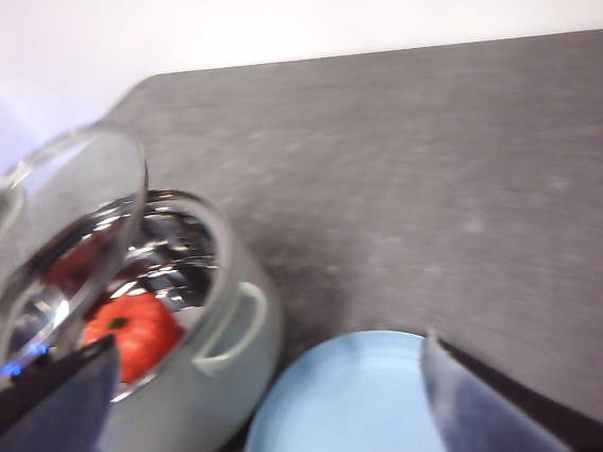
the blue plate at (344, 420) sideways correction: right 6.0 centimetres
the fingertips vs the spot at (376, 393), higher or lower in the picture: higher
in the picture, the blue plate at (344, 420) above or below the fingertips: below
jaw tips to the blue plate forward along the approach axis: 19.9 centimetres
